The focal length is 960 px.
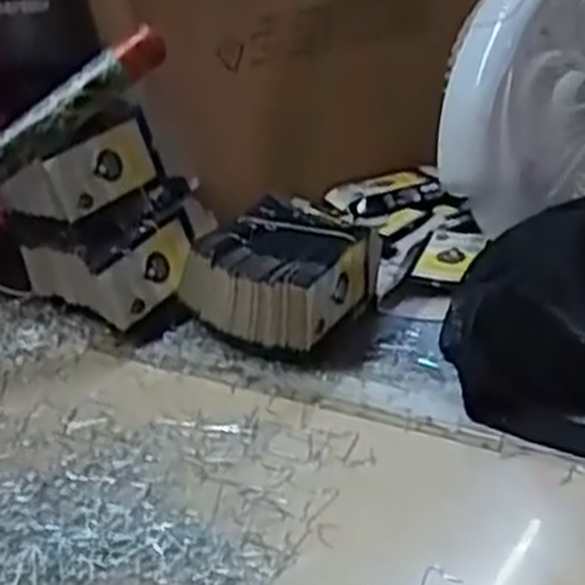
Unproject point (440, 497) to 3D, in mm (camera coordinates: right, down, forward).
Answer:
(79, 109, 502)

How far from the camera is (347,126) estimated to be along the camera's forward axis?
910mm

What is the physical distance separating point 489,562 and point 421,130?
554mm

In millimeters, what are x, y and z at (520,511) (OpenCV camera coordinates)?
(116, 112, 481)

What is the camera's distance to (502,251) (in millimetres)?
591

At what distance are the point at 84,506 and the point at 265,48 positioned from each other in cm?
44.1

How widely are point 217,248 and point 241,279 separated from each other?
0.151ft

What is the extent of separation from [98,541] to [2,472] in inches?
4.21

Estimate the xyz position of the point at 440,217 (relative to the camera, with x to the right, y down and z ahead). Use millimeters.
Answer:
(126, -63, 820)

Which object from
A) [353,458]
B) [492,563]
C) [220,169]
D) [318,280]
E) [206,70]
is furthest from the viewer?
[220,169]

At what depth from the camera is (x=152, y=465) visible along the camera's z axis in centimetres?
56.4

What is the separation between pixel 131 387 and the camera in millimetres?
653

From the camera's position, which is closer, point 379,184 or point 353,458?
point 353,458

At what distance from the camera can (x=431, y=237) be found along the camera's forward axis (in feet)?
2.562

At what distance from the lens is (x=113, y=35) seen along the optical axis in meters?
0.835

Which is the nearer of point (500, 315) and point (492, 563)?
point (492, 563)

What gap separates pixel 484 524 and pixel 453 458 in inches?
2.30

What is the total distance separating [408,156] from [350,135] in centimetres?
6.7

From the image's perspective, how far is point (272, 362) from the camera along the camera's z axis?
25.47 inches

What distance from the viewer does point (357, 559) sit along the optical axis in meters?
0.462

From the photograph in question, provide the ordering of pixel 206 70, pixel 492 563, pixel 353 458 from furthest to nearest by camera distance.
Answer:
1. pixel 206 70
2. pixel 353 458
3. pixel 492 563

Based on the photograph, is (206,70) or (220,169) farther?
(220,169)

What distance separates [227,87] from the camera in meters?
0.859
